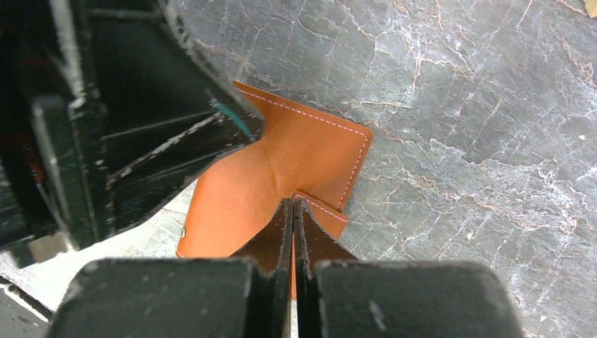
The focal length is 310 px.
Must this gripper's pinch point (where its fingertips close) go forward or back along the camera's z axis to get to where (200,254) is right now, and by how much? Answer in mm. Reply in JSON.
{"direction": "forward", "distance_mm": 21}

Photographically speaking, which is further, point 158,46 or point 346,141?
point 346,141

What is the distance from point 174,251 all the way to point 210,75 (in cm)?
13.1

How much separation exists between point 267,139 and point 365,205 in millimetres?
67

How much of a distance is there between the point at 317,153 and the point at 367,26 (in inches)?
2.70

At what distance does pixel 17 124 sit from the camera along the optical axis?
0.221ft

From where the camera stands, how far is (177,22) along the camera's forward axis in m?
0.073

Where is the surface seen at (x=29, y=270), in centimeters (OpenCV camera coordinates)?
(-17.5, 6.6, 19.8)

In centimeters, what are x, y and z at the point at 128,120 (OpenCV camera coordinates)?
(-4.8, -1.4, 8.5)

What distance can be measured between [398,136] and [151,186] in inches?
4.81

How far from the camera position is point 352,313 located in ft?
0.100

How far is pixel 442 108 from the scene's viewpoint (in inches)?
6.23

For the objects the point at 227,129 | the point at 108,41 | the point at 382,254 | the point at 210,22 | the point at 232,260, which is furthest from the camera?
the point at 382,254

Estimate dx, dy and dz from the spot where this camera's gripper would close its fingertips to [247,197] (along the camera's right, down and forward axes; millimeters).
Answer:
(-24, -2, 9)

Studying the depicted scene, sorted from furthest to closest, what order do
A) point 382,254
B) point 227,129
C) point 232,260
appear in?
point 382,254, point 227,129, point 232,260

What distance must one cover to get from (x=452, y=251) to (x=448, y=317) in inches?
6.60

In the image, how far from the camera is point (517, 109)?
15.6cm

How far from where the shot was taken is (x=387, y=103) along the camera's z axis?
16.0cm

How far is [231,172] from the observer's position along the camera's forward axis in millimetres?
157

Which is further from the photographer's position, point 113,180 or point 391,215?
point 391,215

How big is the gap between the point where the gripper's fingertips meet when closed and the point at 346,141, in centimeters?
4.2

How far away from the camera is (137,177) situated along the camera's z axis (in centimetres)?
9.9

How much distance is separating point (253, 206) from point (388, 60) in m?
0.102

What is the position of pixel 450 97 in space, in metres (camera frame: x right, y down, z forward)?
(0.080, -0.038, 0.157)

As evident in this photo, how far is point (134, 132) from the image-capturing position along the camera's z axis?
89 millimetres

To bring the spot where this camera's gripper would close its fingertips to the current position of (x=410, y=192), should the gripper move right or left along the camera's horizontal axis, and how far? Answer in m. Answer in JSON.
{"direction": "right", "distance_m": 0.065}

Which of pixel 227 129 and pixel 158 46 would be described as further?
pixel 227 129
